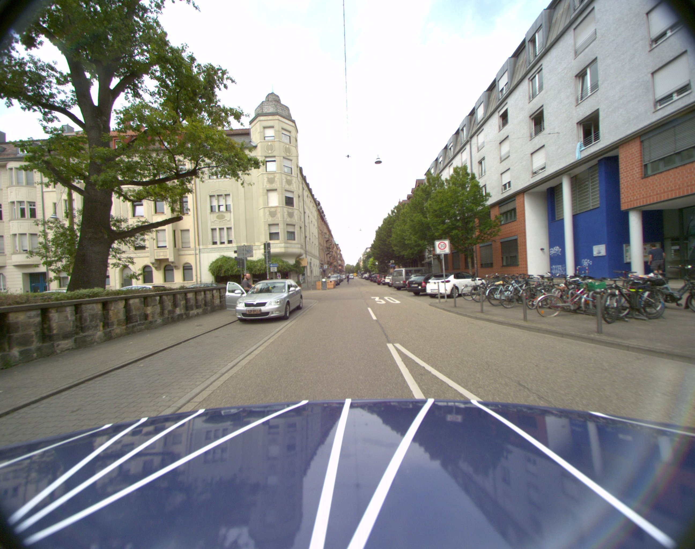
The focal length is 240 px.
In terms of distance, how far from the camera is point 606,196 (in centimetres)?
1338

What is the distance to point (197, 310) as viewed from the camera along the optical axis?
385 inches

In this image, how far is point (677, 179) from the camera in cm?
1017

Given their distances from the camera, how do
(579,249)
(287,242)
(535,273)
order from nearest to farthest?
1. (579,249)
2. (535,273)
3. (287,242)

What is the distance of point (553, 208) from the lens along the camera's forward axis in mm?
17965

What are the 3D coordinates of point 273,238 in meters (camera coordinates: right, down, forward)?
(-8.03, -4.17, 26.10)

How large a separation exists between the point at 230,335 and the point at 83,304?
141 inches

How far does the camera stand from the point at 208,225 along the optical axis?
27290mm

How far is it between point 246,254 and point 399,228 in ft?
80.1

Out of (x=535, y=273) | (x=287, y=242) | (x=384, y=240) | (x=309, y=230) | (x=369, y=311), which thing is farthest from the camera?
(x=384, y=240)

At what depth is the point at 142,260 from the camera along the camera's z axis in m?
26.5

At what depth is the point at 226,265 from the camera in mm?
25356

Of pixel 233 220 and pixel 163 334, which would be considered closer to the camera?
pixel 163 334

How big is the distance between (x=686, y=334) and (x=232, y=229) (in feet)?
97.5

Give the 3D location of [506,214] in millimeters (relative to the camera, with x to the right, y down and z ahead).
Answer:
(14230, -5669, 21966)

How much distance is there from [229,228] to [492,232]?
25.7m

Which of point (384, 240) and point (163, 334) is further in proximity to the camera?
point (384, 240)

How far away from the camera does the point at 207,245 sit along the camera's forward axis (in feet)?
87.1

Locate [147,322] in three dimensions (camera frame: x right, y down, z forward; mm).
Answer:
(-6105, 1373, 7385)

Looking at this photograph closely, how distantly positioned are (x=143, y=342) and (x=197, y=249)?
2333cm

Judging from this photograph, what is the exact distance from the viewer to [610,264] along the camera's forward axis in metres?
13.4

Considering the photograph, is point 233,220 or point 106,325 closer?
point 106,325

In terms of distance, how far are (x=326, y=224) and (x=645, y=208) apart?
198 feet
